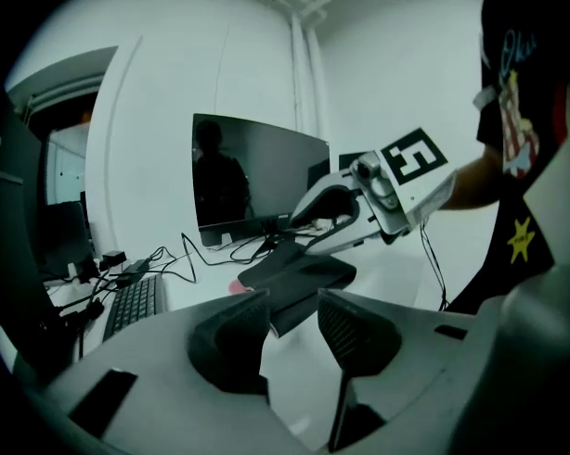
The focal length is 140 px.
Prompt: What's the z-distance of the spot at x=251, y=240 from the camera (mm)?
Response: 567 mm

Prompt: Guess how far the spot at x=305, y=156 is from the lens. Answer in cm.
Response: 57.1 cm

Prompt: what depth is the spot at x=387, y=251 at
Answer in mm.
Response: 425 mm

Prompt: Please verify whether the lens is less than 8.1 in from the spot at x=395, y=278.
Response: No

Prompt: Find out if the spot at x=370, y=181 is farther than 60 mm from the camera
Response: Yes

